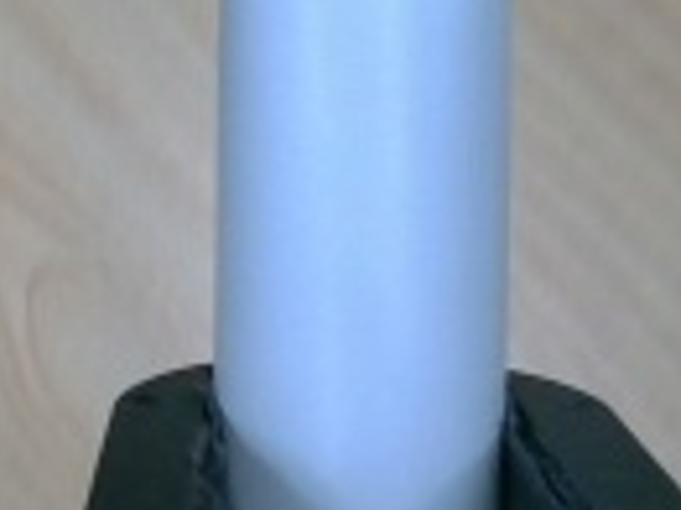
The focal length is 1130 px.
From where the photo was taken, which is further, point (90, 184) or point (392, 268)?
point (90, 184)

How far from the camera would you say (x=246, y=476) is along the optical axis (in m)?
0.090

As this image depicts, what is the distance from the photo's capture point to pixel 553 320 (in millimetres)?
210

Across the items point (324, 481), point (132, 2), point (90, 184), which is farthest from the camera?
point (132, 2)

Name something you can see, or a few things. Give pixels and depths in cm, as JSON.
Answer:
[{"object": "white handle", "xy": [361, 288], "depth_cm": 8.8}]

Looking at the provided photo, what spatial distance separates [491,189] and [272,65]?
2.0cm

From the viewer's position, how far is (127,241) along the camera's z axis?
0.732 ft

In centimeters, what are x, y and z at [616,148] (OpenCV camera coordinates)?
(5.3, -2.0, 22.7)

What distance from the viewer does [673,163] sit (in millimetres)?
225

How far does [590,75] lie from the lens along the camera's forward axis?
9.28 inches

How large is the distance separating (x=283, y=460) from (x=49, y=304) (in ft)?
0.458

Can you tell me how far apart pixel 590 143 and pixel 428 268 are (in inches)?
5.78

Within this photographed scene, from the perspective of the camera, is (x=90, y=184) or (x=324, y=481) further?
(x=90, y=184)

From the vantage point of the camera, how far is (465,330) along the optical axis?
0.090 metres

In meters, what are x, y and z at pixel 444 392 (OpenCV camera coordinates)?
(0.008, 0.011, 0.089)

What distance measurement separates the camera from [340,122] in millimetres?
88

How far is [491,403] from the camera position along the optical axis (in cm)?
9.3

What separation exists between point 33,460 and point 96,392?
0.056 ft
